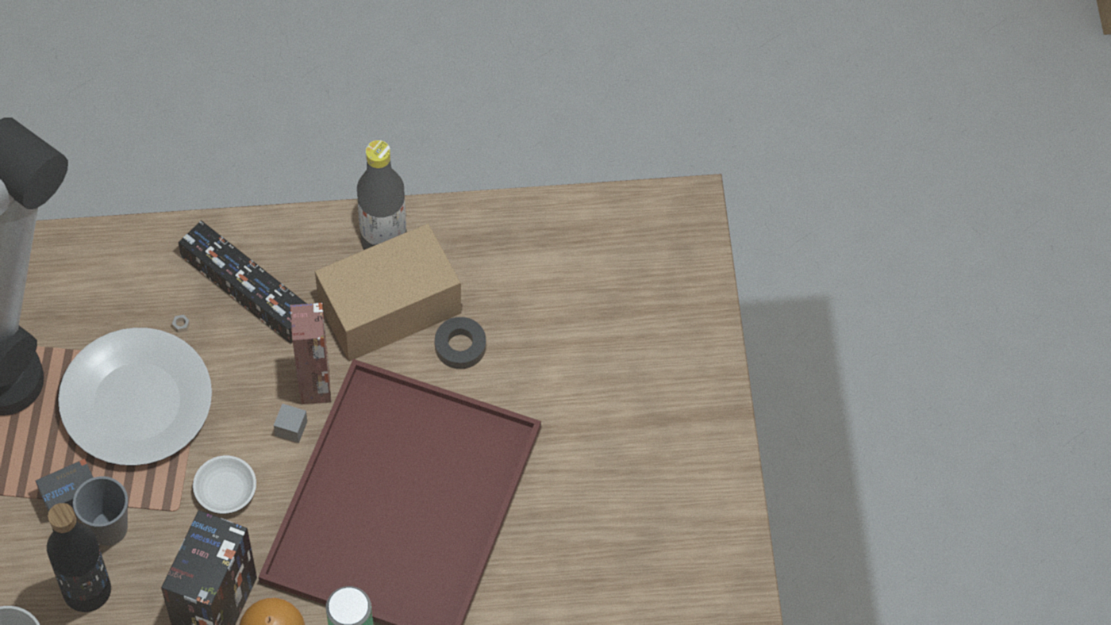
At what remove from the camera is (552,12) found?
485.4 cm

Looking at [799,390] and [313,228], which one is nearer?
[313,228]

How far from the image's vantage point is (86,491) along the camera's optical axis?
3403mm

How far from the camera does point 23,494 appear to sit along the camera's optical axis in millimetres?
3470

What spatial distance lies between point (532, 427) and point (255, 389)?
35.7 centimetres

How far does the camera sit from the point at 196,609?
327.3cm

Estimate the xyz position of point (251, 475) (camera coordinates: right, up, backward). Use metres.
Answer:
(-0.377, -0.203, -3.473)

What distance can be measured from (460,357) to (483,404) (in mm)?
71

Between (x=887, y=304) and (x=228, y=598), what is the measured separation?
5.345 ft

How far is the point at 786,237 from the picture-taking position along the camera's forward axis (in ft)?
15.285

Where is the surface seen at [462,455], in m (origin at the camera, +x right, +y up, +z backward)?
(-0.117, -0.180, -3.507)

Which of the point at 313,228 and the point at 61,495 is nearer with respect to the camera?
the point at 61,495

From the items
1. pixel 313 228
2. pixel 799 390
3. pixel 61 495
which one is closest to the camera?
pixel 61 495

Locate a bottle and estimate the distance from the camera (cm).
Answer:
(77, 561), 327.4 cm

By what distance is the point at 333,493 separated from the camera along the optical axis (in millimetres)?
3480

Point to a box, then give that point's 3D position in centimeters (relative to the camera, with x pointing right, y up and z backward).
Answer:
[210,573], at (-40.2, -30.5, -326.1)

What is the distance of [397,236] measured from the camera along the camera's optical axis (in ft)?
11.662

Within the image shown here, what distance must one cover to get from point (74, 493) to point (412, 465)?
1.369ft

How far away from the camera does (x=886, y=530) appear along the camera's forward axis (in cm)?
442.0
